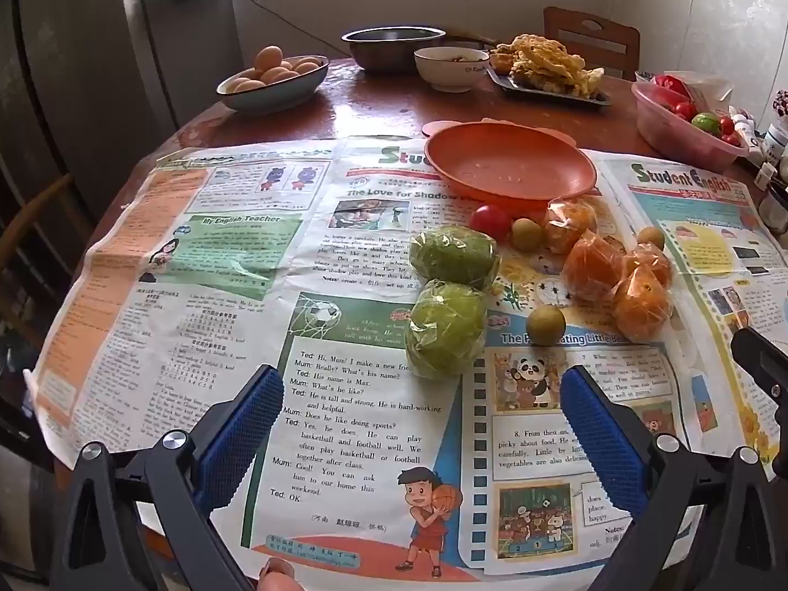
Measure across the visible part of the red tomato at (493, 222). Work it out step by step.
Actual size ≈ 2.9 cm
Edge pixels: (473, 212), (510, 231)
Apparent size = sqrt((510 - 473)^2 + (231 - 212)^2) = 42 px
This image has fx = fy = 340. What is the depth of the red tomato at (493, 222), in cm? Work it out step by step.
Distance = focal length * actual size / apparent size = 340 * 2.9 / 42 = 23.5 cm
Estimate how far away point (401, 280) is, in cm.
21.9
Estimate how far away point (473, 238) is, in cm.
19.2
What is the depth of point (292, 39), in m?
0.974
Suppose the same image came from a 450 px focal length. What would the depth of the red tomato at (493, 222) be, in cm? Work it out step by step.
Distance = focal length * actual size / apparent size = 450 * 2.9 / 42 = 31.1 cm
